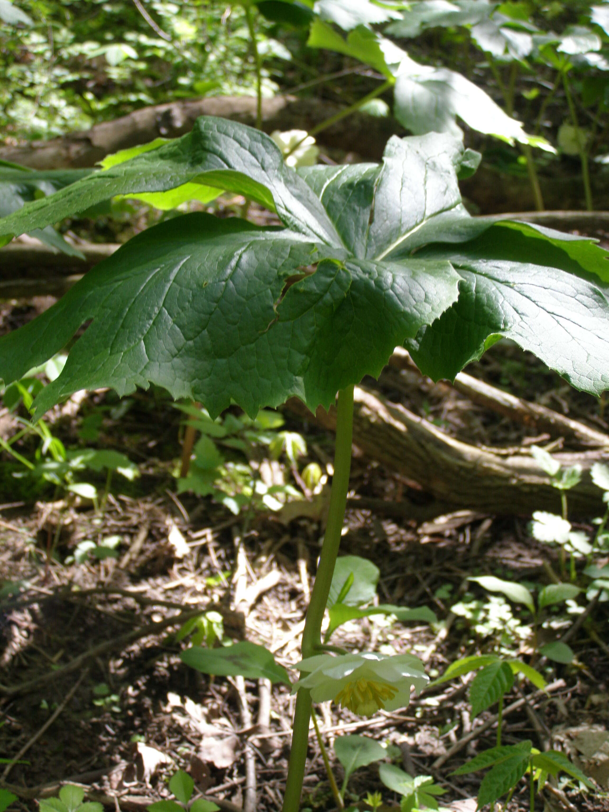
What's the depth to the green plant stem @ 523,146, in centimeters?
107.6 centimeters
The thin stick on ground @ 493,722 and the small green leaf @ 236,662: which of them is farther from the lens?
the thin stick on ground
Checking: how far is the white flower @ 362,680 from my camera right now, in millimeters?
378 millimeters
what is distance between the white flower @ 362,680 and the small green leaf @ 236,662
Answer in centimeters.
7.3 centimeters
